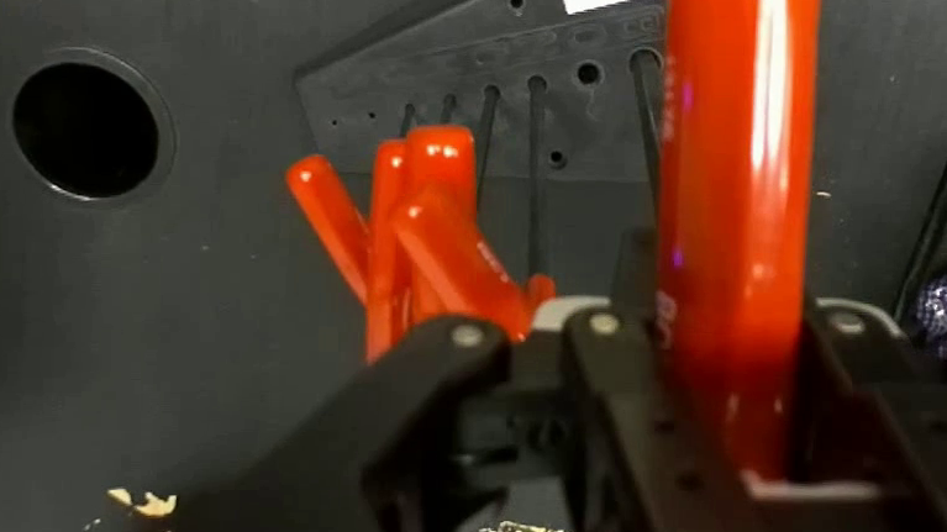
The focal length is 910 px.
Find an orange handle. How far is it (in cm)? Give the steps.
Pixel: (746, 148)
Edge pixels: (658, 188), (808, 196)
Size in pixels = √((808 − 658)² + (196 − 188)²) = 150 px
Real size ≈ 2.1 cm
Distance from the camera = focal length × real size ÷ size in pixels = 910 × 2.1 ÷ 150 = 12.7 cm
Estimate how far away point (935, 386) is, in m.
0.104
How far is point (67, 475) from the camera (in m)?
0.542
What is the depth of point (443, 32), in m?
0.410
